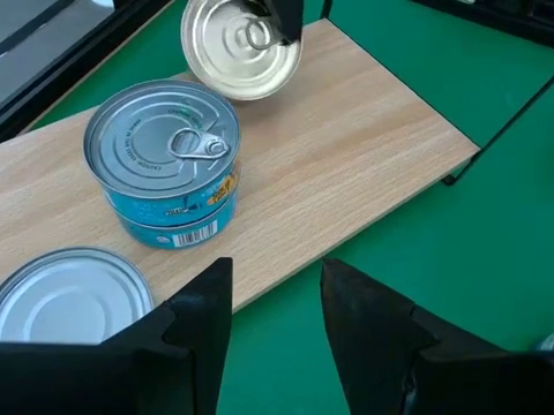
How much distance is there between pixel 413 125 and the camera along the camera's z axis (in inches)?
12.36

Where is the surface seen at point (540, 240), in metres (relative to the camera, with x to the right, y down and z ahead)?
(0.218, 0.028, 0.329)

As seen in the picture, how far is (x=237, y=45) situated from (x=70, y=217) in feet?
0.528

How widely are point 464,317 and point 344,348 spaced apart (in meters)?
0.236

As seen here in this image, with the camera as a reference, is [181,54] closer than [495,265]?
No

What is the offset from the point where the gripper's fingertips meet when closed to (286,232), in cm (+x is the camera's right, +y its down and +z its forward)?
(0.6, -0.4, 13.9)

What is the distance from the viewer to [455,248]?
0.315 meters

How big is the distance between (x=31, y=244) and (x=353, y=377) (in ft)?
0.724

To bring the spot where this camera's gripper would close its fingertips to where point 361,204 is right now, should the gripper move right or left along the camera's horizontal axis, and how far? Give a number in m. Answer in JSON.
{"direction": "right", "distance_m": 0.058}

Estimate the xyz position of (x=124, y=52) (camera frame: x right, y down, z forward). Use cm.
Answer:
(-16.2, -16.5, 38.3)

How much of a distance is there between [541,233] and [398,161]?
0.486 ft

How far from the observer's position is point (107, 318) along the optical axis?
6.94 inches

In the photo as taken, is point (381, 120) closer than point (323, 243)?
No

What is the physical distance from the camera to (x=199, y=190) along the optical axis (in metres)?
0.187

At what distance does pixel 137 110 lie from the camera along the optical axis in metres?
0.206

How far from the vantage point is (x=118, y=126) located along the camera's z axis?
0.200 metres

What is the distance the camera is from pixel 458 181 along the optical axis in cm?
35.0

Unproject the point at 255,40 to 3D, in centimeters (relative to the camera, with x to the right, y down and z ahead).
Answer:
(-1.5, -11.4, 25.6)

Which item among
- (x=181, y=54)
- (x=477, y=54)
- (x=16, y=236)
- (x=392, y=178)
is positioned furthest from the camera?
(x=477, y=54)

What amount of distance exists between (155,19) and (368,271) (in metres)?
0.359

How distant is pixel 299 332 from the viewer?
0.263m

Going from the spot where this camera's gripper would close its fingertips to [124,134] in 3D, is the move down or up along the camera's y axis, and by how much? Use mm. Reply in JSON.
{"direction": "up", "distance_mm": 60}

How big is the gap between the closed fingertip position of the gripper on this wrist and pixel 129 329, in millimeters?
54

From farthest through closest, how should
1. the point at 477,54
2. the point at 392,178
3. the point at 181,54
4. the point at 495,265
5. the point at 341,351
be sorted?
the point at 477,54 → the point at 181,54 → the point at 495,265 → the point at 392,178 → the point at 341,351

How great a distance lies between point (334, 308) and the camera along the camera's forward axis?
0.095m

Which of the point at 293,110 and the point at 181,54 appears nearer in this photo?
the point at 293,110
